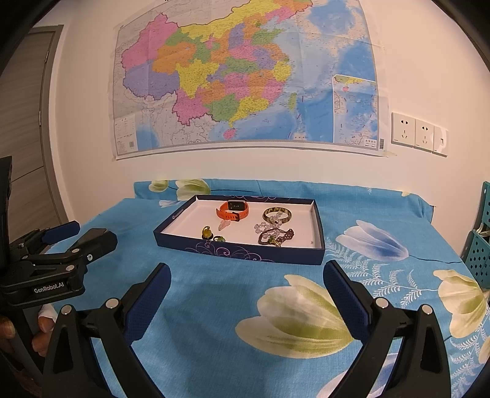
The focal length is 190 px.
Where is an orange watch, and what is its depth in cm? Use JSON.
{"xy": [235, 206], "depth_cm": 44.1}
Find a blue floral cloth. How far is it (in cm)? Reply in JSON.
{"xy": [233, 328], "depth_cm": 18.2}
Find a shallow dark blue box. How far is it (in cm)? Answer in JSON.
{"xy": [312, 256], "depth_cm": 26.1}
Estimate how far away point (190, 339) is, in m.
0.17
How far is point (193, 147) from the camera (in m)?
0.53
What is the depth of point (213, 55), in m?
0.39
